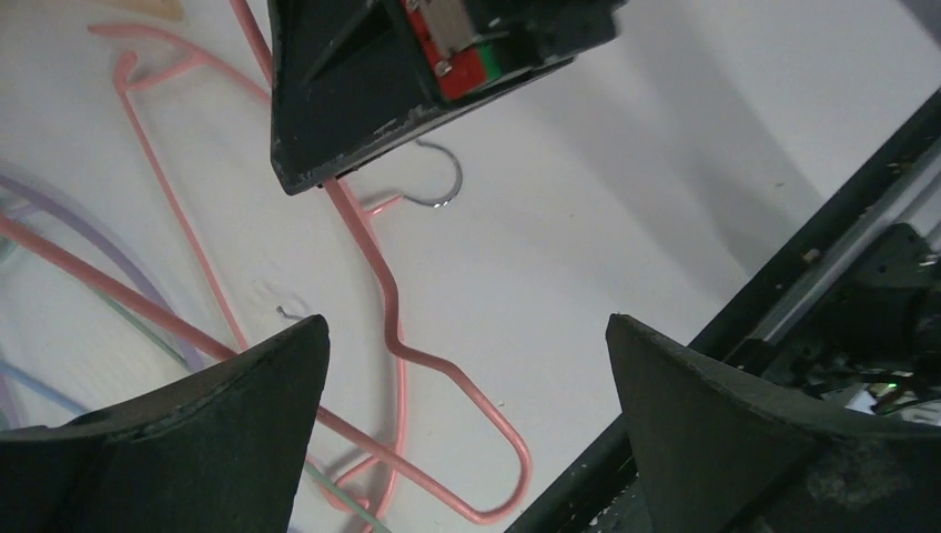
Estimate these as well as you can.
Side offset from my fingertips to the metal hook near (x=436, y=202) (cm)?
Left: 2.5 cm.

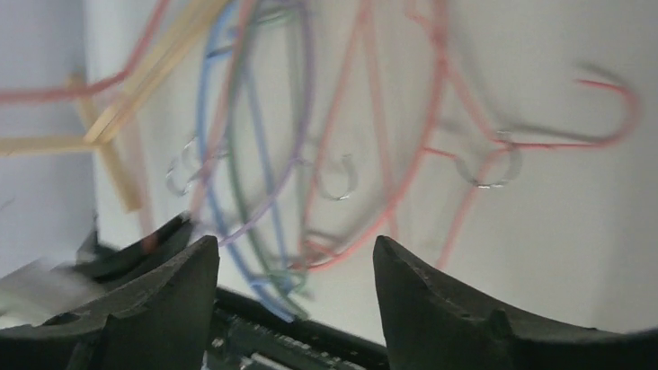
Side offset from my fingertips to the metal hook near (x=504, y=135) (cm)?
Right: 19.4 cm.

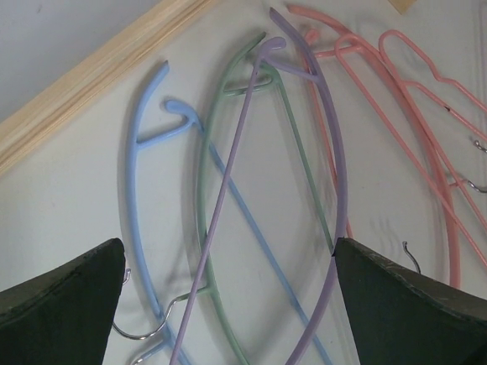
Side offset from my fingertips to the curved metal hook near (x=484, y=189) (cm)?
Right: 27.0 cm.

